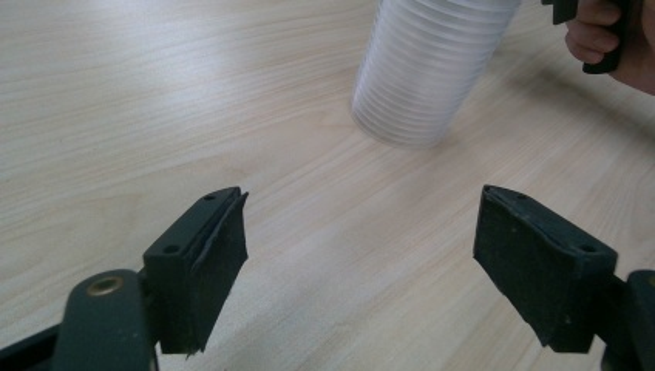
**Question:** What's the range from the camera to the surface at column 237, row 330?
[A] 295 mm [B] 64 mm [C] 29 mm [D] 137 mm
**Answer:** [D]

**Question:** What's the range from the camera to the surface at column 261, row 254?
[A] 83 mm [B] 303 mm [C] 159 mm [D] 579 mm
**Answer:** [C]

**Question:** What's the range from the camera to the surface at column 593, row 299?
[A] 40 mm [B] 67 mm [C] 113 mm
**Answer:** [B]

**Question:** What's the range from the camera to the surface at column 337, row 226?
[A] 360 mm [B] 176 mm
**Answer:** [B]

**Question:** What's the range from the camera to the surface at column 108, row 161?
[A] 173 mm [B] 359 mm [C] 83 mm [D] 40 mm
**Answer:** [A]

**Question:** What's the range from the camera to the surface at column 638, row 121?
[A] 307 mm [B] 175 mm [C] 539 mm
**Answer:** [A]

